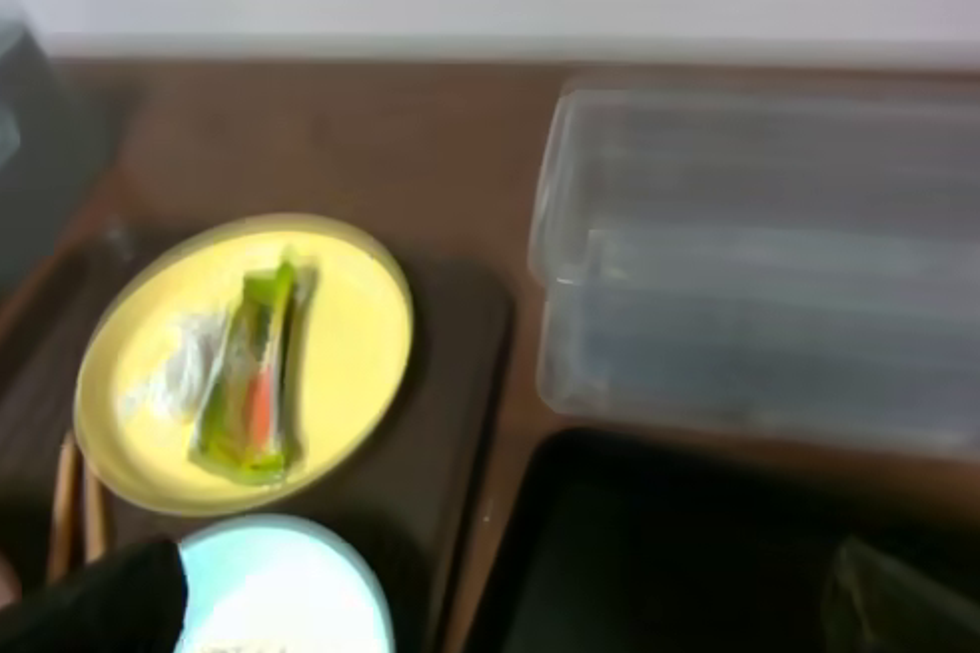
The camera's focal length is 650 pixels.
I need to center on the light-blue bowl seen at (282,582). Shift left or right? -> left
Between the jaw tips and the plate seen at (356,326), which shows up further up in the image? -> the plate seen at (356,326)
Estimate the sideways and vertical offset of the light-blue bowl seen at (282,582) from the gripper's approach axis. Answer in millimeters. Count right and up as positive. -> (-91, -130)
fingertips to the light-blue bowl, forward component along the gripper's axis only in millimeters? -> 138
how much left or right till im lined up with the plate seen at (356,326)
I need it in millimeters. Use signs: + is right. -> -83
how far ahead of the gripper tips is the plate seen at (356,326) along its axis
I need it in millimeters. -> 279
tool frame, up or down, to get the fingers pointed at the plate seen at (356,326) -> down
